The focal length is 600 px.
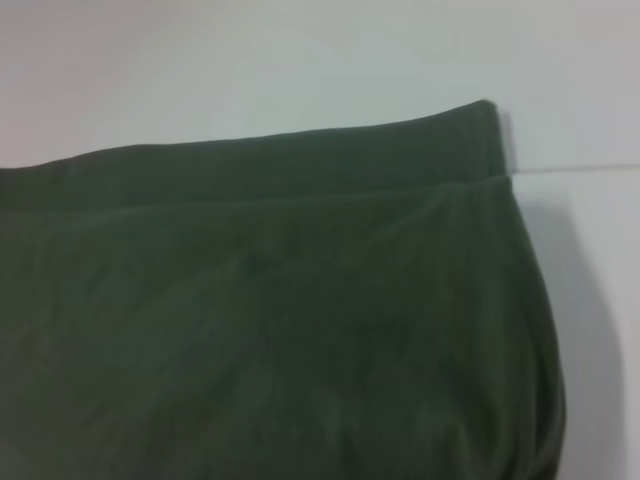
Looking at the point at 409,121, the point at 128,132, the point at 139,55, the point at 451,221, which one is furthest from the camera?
the point at 139,55

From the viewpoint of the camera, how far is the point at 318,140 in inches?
14.10

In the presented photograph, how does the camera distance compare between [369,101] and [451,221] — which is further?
[369,101]

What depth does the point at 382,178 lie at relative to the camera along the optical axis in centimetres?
33.0

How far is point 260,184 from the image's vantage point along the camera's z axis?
35.2cm

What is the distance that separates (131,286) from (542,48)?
280 millimetres

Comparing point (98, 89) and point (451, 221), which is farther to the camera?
point (98, 89)

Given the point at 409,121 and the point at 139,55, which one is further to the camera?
the point at 139,55

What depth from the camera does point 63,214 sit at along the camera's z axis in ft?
1.244

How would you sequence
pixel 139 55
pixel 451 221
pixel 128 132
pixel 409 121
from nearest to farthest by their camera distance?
pixel 451 221 < pixel 409 121 < pixel 128 132 < pixel 139 55

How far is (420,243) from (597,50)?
0.172 metres

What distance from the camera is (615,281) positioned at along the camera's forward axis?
0.841 feet

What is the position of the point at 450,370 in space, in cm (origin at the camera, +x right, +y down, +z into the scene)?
(5.3, 5.4, 25.7)

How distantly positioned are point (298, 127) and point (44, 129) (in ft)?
0.655

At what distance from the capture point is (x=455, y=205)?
0.304 metres

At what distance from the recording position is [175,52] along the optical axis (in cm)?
48.2

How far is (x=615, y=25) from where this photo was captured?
1.224ft

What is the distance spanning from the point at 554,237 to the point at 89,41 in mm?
438

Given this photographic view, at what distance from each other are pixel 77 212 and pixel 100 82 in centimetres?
14.5

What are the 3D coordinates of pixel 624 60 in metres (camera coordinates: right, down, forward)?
(0.169, -0.103, 0.347)

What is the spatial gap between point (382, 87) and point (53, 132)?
23.7 centimetres

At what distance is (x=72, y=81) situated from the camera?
487mm

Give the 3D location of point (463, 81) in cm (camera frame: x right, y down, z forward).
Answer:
(8.3, -9.7, 36.8)
